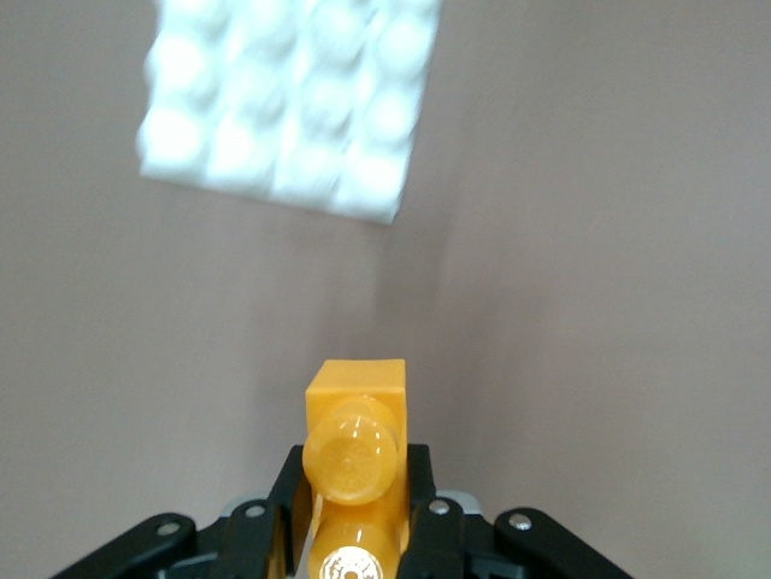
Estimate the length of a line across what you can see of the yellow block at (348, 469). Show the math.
Physical span ≈ 3.0 cm
Opposite edges: (305, 470), (406, 468)
Span in pixels = sqrt((406 - 305)^2 + (470 - 468)^2) = 101 px
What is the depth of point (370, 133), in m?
0.226
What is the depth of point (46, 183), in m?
0.225
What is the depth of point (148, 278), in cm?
23.9
